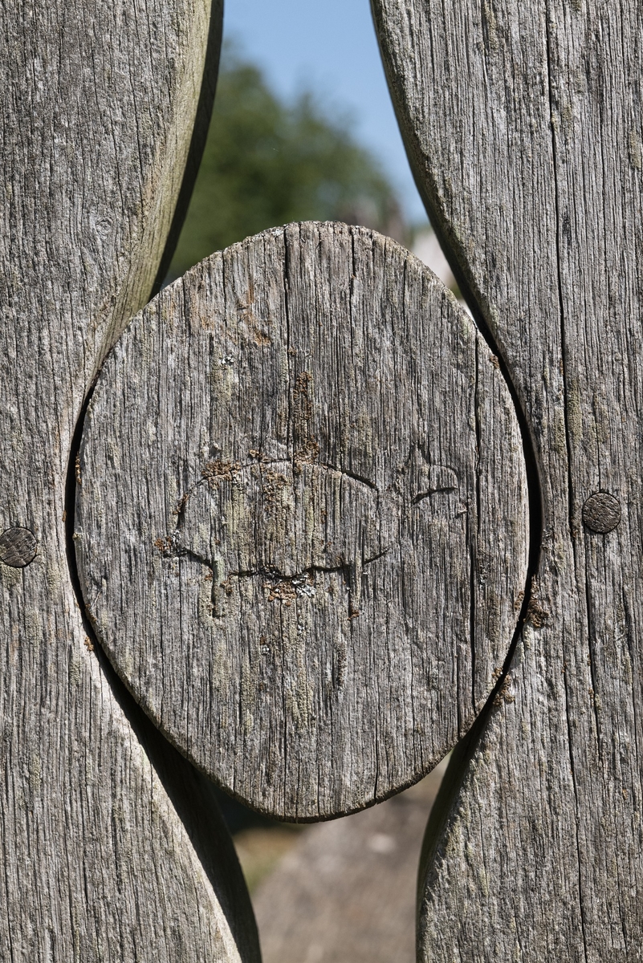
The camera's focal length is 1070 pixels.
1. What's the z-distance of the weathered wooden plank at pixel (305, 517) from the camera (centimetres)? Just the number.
44
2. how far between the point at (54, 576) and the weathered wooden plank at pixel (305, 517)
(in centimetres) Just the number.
11
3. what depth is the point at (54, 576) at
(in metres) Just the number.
0.44
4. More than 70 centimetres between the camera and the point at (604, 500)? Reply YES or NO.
NO
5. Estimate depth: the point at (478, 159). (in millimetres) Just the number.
440
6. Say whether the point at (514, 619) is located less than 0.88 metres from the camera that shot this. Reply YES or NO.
YES
